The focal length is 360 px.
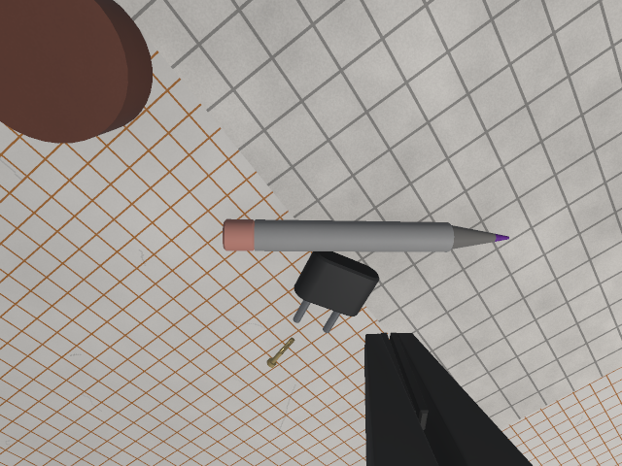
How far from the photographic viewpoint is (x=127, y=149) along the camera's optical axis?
16.5 cm

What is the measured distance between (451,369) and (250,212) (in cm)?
17.2

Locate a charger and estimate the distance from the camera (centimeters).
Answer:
[334,285], 18.6 centimeters

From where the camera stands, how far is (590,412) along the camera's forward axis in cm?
27.4

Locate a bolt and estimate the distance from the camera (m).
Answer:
[273,360], 0.219 m

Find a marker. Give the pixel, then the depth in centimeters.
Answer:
[349,236], 17.5 centimeters

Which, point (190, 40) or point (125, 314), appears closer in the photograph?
point (190, 40)

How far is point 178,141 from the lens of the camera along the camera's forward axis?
0.17 metres

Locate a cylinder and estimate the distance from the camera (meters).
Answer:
(70, 68), 0.125 meters

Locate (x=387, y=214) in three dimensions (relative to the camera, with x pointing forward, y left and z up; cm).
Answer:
(18.9, -4.0, 1.0)

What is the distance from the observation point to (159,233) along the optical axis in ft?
0.60

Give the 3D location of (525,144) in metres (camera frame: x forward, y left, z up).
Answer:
(0.179, -0.108, 0.045)

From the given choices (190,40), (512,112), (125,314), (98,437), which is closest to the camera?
(190,40)

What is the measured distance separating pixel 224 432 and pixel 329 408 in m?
0.07

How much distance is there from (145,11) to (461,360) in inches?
10.16

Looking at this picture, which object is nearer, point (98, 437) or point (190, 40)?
point (190, 40)

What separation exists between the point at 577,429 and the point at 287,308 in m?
0.26

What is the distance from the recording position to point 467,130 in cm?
17.4

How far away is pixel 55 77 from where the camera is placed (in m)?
0.13

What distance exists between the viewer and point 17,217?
0.17 m

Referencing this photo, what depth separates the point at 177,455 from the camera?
253 mm
